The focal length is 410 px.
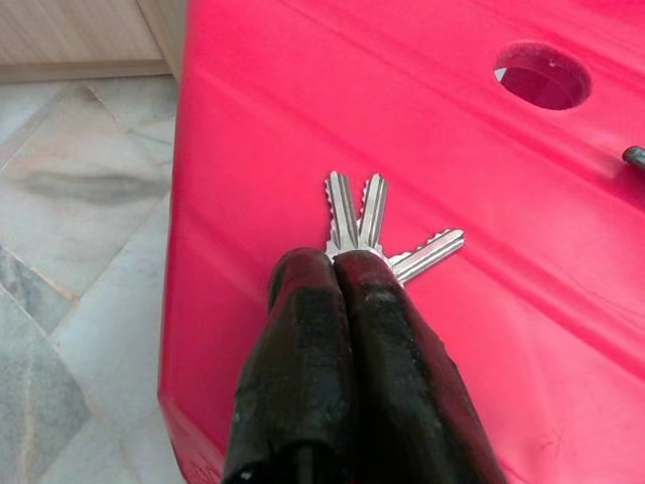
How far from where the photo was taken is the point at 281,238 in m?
0.12

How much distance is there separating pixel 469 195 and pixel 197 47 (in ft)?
0.39

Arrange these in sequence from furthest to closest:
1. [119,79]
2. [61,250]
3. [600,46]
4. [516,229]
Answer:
[119,79] → [61,250] → [600,46] → [516,229]

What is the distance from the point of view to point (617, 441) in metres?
0.09

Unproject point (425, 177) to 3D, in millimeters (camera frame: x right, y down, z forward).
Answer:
(35, -19, 129)

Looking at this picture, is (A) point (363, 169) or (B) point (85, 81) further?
(B) point (85, 81)

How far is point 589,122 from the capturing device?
0.450 feet

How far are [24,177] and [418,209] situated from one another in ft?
2.54

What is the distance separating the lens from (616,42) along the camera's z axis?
15.2cm

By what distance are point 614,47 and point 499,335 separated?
0.13 metres

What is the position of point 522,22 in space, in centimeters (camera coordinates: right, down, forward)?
(8.5, -8.8, 16.3)

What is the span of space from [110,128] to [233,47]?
669 mm

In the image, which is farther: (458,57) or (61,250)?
(61,250)

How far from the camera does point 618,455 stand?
9.2cm

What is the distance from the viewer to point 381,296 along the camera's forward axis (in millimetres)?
68

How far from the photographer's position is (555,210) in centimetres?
12.2

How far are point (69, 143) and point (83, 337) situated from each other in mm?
358

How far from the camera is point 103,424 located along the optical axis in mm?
515

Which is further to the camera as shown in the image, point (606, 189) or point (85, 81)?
point (85, 81)

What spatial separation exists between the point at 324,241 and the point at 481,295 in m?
0.05

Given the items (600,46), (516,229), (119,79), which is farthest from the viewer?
(119,79)

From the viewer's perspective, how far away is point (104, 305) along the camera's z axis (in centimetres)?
58.1

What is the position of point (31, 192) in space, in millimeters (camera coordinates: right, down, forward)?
(-471, -75, 673)
